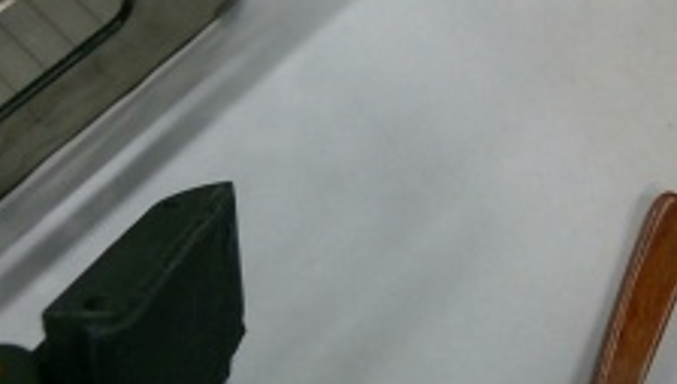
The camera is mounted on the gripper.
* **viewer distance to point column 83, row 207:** 18.8 cm
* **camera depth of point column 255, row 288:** 18.2 cm
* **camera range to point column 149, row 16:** 17.4 cm
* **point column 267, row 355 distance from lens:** 17.8 cm
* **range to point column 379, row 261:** 18.3 cm
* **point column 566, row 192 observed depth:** 18.7 cm
